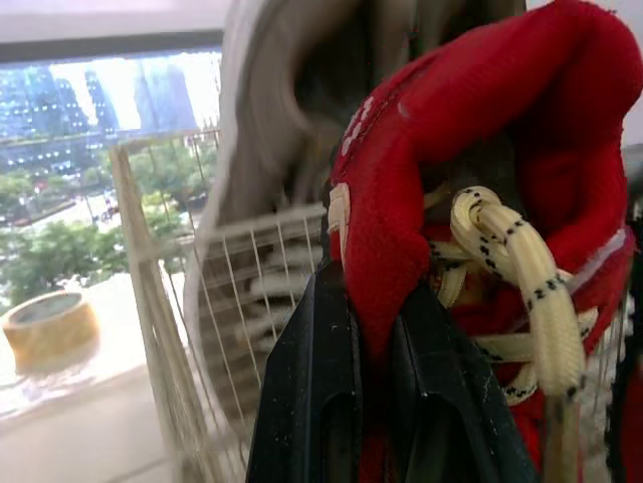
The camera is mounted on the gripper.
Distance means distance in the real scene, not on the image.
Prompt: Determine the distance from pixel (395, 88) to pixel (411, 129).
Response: Around 2.5 cm, point to point.

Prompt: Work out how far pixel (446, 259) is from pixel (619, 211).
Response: Close to 4.0 cm.

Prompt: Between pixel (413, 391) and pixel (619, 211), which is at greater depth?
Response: Pixel (619, 211), it's more distant.

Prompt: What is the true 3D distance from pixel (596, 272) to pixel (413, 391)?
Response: About 5.1 cm.

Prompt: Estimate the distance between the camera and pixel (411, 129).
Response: About 7.5 cm from the camera.

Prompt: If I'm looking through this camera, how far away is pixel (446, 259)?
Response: Around 8.1 cm.

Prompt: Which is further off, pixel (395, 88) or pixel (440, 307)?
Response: I think pixel (395, 88).

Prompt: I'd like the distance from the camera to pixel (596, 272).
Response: Pixel (596, 272) sits about 8.2 cm away.

